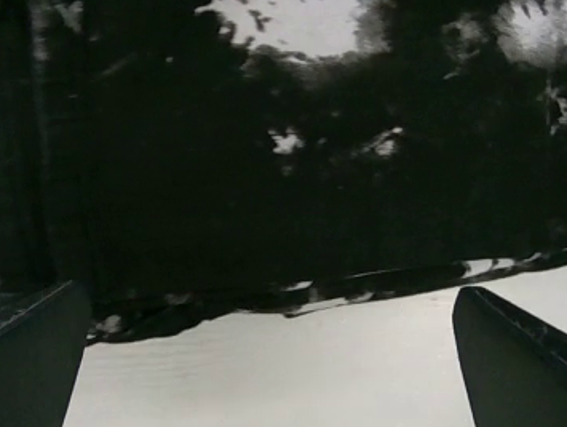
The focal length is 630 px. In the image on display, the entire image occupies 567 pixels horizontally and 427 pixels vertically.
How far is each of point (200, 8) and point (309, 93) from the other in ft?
0.200

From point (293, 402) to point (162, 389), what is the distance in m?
0.074

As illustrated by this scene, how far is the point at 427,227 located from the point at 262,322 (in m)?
0.100

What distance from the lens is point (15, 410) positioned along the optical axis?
0.369 feet

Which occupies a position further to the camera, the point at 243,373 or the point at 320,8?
the point at 243,373

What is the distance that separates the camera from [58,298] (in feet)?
0.441

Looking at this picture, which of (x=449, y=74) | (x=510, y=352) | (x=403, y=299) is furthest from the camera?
(x=403, y=299)

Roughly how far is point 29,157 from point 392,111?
6.52 inches

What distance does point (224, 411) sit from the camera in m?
0.336

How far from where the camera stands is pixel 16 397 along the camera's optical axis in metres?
0.113

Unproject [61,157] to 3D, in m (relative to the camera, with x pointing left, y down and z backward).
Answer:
(0.092, -0.023, -0.260)

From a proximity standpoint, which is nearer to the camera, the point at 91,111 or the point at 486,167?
the point at 91,111

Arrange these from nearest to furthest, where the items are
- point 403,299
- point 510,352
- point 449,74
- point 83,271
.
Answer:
point 510,352 → point 83,271 → point 449,74 → point 403,299

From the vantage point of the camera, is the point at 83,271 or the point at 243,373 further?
the point at 243,373

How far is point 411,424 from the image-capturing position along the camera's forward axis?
376 mm

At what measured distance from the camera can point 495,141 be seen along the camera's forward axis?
0.329 m

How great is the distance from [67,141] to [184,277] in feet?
0.246

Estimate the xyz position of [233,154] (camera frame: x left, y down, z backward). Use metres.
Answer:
(0.022, -0.026, -0.281)

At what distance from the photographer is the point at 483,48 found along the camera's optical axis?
31.7cm

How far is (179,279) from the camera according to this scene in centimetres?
27.3

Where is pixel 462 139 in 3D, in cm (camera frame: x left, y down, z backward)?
(-9.2, -3.8, -32.0)

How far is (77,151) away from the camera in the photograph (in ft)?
0.858

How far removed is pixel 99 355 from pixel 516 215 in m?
0.234
